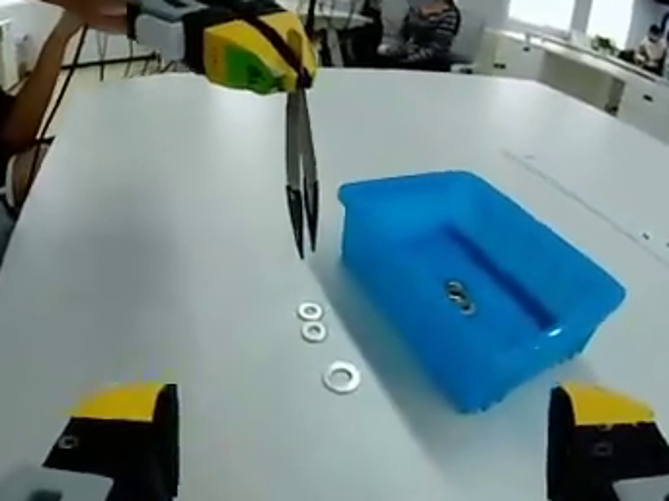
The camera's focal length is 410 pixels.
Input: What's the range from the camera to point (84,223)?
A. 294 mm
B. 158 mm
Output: A.
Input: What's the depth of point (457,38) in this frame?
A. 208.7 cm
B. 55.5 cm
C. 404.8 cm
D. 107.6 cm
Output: A.
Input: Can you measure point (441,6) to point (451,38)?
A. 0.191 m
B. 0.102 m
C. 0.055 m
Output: A.
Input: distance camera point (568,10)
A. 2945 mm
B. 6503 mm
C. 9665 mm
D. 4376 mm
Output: D.
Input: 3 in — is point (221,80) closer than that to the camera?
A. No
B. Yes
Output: A.
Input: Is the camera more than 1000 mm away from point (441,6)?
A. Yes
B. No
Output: A.
